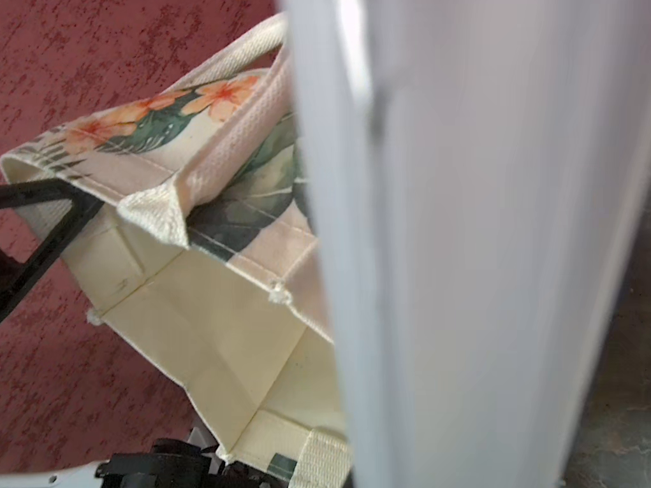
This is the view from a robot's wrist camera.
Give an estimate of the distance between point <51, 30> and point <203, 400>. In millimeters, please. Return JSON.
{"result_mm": 590}
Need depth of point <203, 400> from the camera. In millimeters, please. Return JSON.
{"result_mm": 308}
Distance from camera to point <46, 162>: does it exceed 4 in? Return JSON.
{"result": true}
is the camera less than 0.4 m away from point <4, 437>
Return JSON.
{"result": false}
